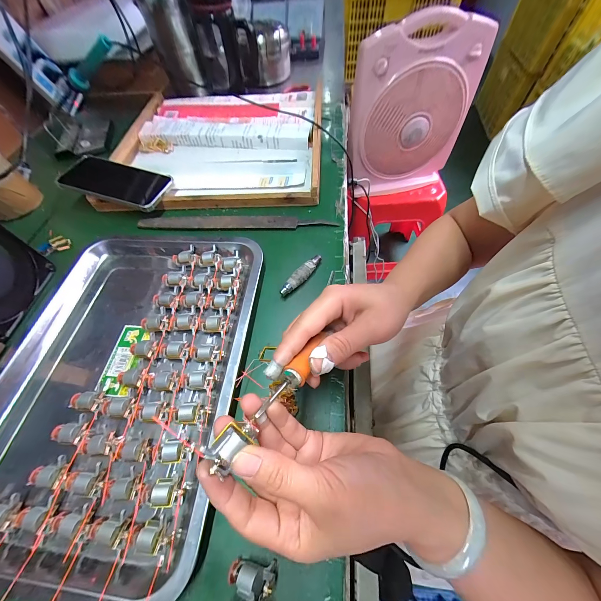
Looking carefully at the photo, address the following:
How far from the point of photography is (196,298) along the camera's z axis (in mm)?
307

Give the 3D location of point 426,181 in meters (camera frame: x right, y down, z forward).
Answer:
(0.420, -0.397, 0.857)

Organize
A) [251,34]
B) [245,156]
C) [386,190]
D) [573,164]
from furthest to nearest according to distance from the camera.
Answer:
[386,190]
[251,34]
[245,156]
[573,164]

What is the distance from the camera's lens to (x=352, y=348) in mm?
187

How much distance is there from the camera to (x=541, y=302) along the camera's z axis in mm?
182

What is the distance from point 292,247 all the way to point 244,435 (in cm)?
25.7

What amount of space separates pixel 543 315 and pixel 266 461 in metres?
0.21

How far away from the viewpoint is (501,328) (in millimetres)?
202

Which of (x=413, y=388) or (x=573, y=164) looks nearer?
(x=573, y=164)

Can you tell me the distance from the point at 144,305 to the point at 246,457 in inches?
10.17

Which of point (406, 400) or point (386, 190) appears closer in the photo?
point (406, 400)

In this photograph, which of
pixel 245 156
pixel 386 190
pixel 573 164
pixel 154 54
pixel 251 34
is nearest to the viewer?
pixel 573 164

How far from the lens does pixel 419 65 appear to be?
1.941 feet

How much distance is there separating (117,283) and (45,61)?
0.62m

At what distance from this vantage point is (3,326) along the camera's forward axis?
0.31 meters

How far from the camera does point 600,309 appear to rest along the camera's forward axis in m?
0.15

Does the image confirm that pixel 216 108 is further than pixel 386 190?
No

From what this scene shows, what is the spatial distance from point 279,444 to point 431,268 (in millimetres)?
220

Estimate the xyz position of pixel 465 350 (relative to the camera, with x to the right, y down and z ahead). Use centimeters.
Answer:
(15.5, 4.7, 24.2)

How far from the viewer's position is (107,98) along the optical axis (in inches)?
24.79

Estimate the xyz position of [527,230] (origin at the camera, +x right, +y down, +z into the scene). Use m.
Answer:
(0.177, -0.055, 0.201)

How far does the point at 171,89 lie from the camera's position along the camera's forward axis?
661 mm

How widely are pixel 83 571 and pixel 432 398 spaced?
37.4 cm
